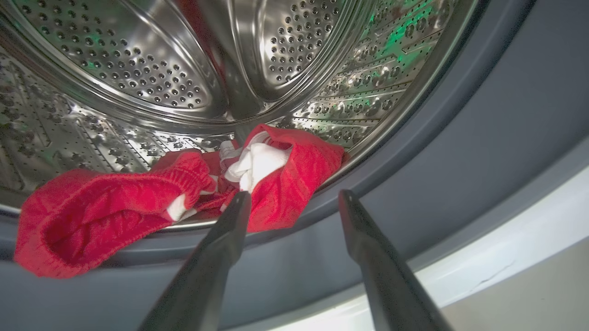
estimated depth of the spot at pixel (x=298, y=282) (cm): 15.7
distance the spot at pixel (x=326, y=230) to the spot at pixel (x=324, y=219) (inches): 0.4
